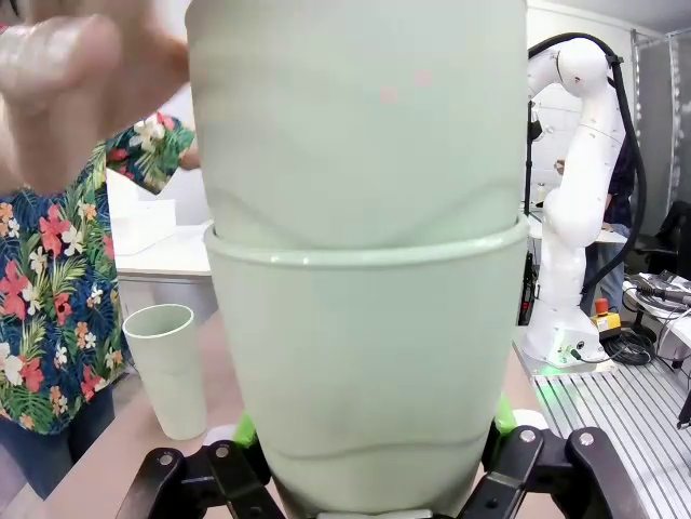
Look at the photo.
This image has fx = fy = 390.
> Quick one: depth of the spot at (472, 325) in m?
Around 0.072m.
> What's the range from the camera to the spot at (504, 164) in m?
Around 0.065m.
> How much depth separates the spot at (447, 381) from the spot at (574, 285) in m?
Around 0.699m.
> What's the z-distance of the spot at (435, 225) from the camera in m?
Around 0.064m.
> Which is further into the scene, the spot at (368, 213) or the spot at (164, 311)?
The spot at (164, 311).
